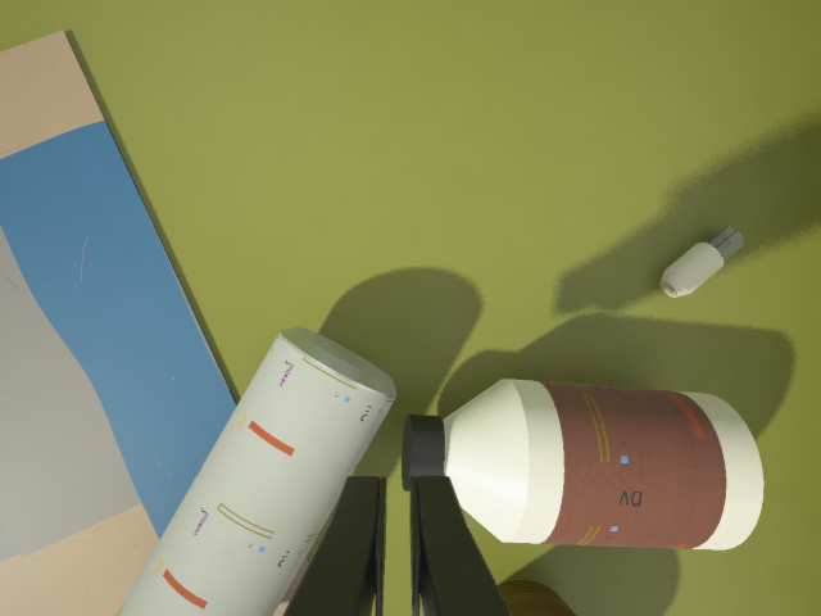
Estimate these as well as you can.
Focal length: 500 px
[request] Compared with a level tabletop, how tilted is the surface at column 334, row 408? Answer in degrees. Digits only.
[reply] 12
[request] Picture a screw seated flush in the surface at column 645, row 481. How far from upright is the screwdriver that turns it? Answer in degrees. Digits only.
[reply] 6
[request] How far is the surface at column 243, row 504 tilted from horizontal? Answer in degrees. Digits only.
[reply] 12
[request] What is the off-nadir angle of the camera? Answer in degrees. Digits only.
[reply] 6
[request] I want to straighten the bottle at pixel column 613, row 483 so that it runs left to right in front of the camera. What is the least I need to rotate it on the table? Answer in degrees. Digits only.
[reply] 5
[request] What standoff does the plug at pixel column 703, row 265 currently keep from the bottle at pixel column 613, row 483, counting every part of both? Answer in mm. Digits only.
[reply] 45
